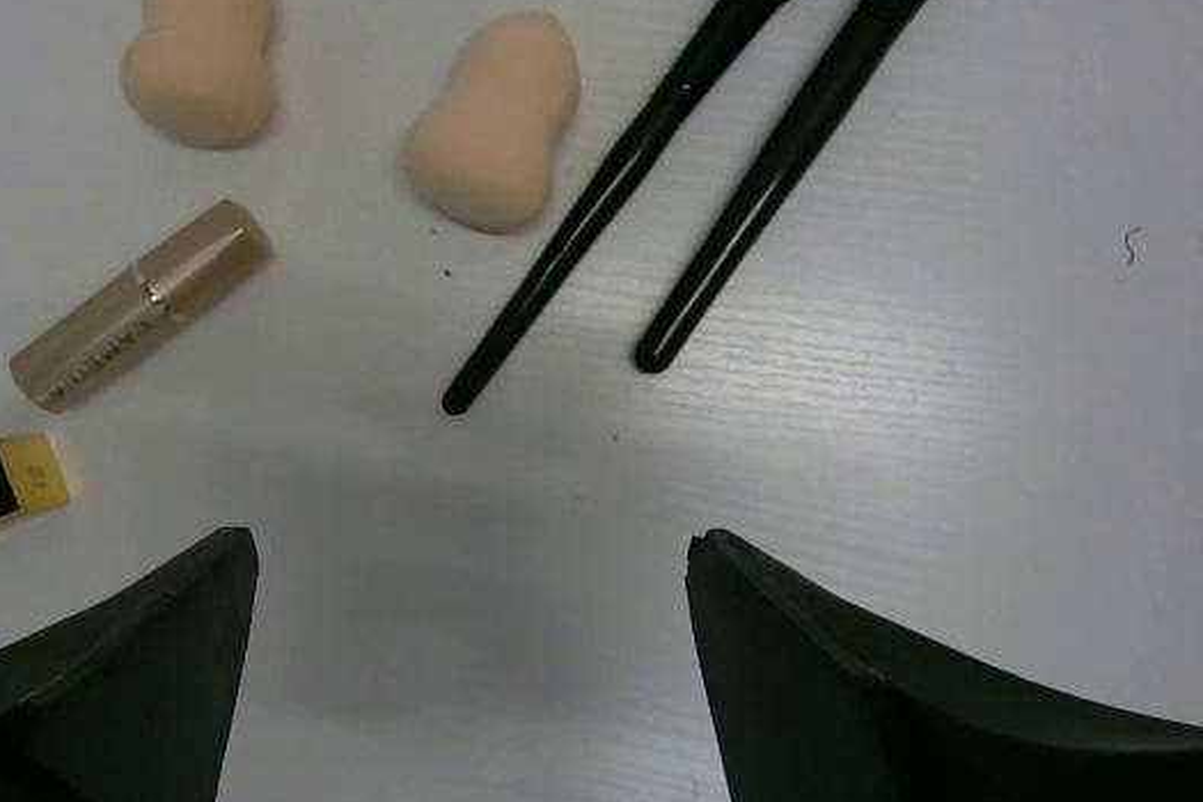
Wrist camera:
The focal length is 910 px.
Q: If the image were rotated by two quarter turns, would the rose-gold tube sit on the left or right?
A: right
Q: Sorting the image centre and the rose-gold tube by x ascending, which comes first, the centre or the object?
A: the object
